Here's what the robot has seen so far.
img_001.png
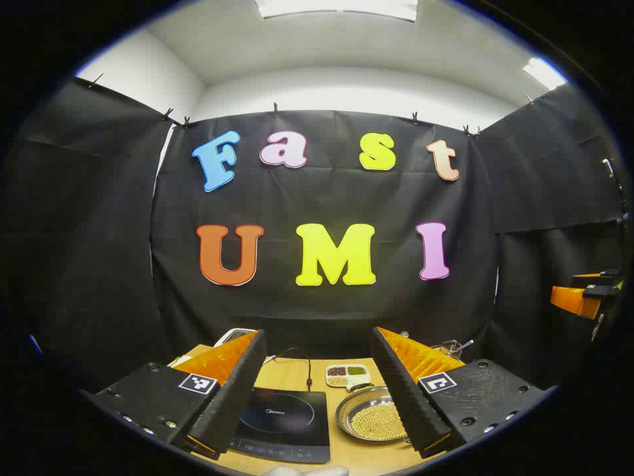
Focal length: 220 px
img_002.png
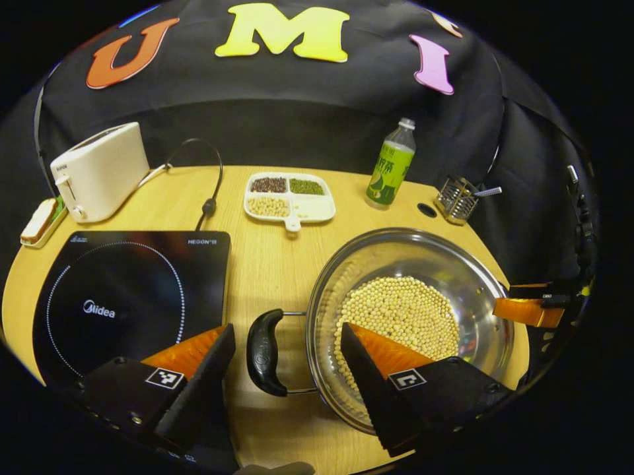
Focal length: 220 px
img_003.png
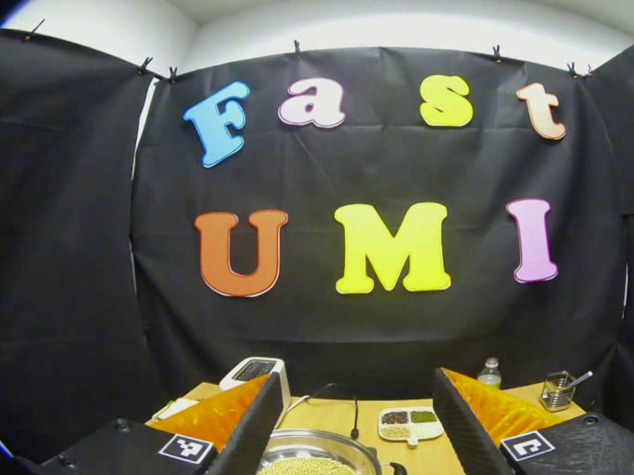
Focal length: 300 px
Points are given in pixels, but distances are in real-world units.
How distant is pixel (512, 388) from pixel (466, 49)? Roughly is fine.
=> around 145 cm
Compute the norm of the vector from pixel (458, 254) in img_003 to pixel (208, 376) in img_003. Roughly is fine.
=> around 94 cm
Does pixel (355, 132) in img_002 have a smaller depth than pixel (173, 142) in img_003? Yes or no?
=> yes
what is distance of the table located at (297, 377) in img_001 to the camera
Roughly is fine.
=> around 58 cm
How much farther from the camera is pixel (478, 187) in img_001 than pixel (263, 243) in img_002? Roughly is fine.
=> 60 cm
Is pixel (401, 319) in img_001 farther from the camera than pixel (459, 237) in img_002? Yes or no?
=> yes
